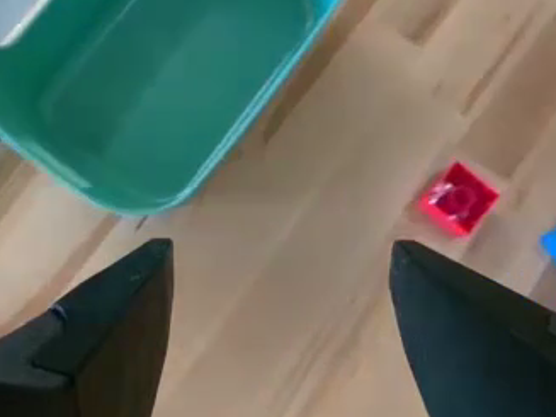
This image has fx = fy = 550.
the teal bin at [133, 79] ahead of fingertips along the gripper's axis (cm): 25.3
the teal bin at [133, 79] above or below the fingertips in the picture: above
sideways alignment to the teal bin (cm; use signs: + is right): -8.0
